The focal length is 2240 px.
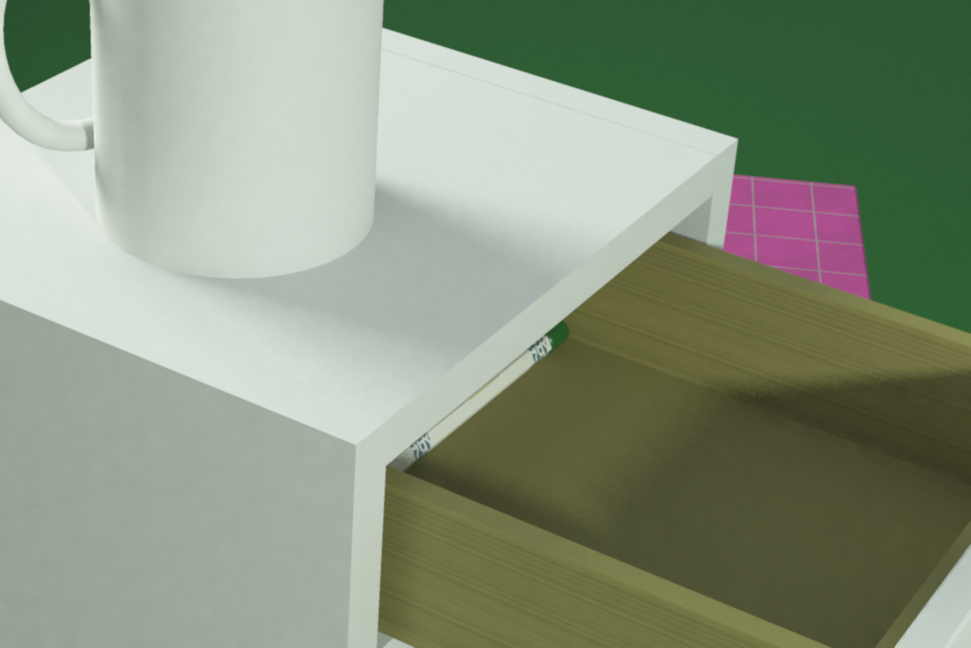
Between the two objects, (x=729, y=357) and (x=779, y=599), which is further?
(x=729, y=357)

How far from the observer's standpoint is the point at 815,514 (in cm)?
74.3

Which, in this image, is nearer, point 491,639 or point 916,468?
point 491,639

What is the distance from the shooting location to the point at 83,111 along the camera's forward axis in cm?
78.2

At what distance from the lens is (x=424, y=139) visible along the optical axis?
78.0 centimetres

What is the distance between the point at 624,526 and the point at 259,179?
6.60 inches

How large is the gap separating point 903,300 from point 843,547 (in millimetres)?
2494

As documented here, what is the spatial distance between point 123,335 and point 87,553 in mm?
82

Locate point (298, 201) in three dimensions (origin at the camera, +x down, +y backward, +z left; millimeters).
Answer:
(-37, -682, 57)

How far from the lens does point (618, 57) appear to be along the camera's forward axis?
3.833 m

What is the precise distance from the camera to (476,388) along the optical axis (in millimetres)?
672

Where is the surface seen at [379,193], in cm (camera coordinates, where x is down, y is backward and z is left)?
(-4.3, -74.3, 3.5)

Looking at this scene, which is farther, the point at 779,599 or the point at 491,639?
the point at 779,599

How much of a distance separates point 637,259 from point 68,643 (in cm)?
24.0

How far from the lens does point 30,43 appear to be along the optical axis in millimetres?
3726

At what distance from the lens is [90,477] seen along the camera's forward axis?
2.233 ft

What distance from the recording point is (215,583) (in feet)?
2.200

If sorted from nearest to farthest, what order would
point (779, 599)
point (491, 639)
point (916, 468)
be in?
1. point (491, 639)
2. point (779, 599)
3. point (916, 468)

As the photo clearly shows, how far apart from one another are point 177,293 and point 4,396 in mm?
63

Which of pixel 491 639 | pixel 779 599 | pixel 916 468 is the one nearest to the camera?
pixel 491 639

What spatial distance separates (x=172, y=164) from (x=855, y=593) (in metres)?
0.252

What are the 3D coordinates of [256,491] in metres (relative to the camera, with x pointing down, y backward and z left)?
(0.048, -0.644, 0.066)

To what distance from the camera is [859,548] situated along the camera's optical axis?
2.387 feet
